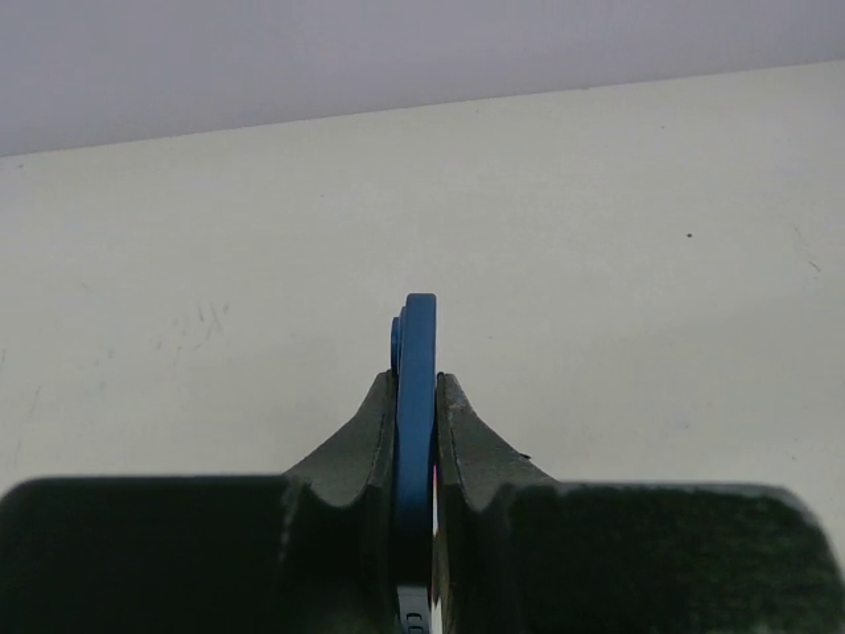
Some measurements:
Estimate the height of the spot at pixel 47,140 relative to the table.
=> around 2.5 centimetres
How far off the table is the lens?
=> around 35.8 centimetres
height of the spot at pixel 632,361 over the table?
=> around 0.0 centimetres
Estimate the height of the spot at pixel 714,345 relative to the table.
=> around 0.0 centimetres
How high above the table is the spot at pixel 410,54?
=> around 6.7 centimetres
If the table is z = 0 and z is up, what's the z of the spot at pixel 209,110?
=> around 3.4 centimetres
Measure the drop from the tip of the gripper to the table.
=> around 22.3 centimetres
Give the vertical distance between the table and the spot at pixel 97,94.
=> around 6.6 centimetres
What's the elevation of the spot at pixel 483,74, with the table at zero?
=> around 3.5 centimetres
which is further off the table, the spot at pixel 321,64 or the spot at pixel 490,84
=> the spot at pixel 321,64
